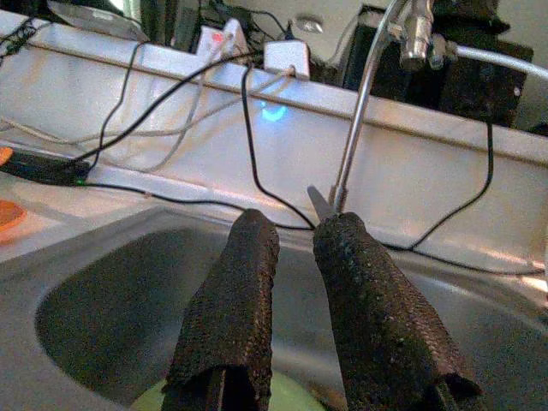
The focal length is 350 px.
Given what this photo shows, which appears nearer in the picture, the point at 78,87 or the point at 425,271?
the point at 425,271

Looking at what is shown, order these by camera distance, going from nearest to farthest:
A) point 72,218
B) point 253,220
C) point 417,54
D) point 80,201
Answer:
point 253,220 → point 417,54 → point 72,218 → point 80,201

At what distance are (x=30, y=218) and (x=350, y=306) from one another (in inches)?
14.65

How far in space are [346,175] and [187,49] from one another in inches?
13.68

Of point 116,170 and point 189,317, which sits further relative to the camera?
point 116,170

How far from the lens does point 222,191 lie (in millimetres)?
573

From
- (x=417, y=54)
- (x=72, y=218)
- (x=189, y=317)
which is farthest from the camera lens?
(x=72, y=218)

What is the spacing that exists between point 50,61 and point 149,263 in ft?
1.331

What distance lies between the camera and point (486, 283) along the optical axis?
49.3cm

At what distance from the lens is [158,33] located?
0.578 m

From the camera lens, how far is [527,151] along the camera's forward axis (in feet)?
1.776

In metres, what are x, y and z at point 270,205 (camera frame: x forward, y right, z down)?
(0.559, -0.006, 0.005)

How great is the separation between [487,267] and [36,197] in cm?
67.9

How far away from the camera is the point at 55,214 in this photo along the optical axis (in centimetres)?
37.4

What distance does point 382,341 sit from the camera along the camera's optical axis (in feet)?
0.199

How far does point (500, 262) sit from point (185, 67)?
609 millimetres

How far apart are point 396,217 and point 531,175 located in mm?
230

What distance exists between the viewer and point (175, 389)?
0.182 feet

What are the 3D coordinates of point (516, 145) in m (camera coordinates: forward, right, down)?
(0.539, 0.388, -0.091)

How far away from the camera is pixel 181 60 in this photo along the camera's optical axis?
0.530m

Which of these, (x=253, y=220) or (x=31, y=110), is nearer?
(x=253, y=220)

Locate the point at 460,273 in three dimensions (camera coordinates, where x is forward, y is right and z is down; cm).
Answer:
(51.9, 28.6, 10.8)

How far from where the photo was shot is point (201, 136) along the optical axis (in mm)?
557
